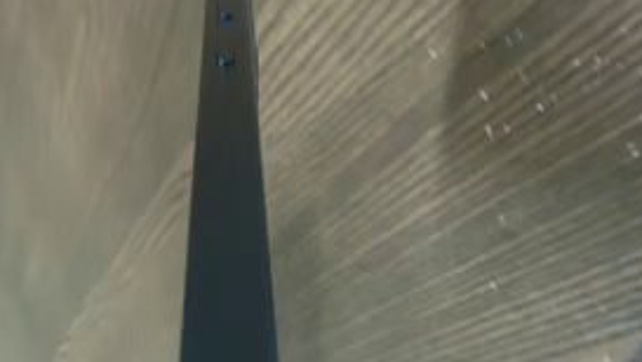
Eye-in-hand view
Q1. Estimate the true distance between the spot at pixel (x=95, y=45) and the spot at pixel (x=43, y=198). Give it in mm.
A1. 236

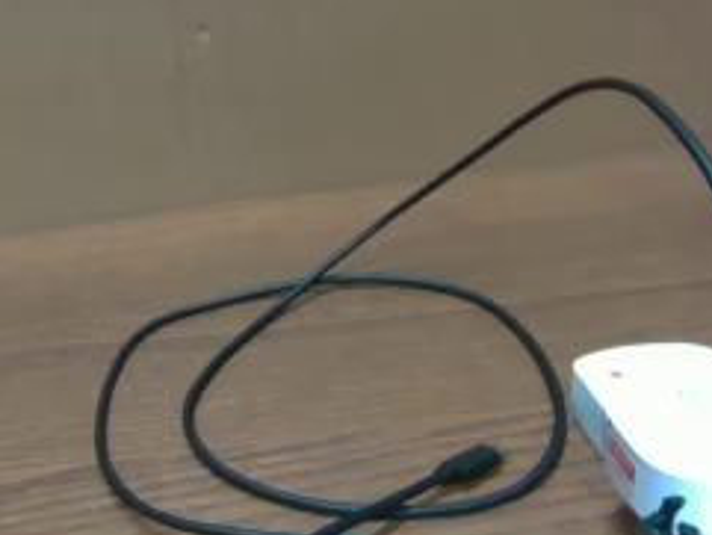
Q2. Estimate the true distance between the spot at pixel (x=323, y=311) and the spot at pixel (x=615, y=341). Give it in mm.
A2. 137

